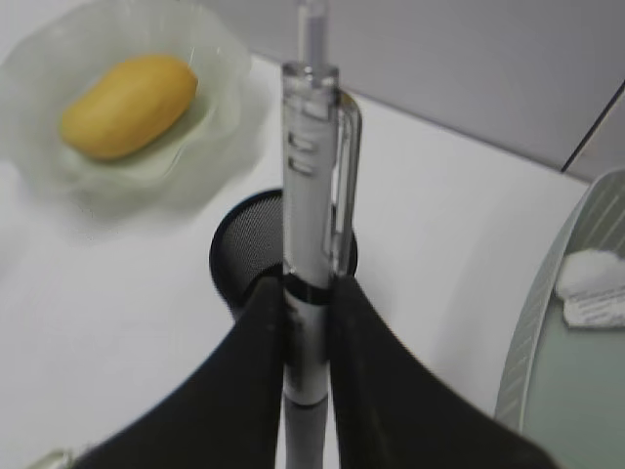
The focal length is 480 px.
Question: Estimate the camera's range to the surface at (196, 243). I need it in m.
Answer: About 0.370m from the camera.

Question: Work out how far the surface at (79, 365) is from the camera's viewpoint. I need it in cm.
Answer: Somewhere near 32.6cm.

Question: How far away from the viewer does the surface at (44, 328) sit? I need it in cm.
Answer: Close to 34.0cm.

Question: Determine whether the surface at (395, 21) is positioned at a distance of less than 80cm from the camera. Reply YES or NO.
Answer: YES

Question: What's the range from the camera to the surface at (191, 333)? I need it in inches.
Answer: It's 13.2in away.

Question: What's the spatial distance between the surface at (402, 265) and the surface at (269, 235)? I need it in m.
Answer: About 0.110m.

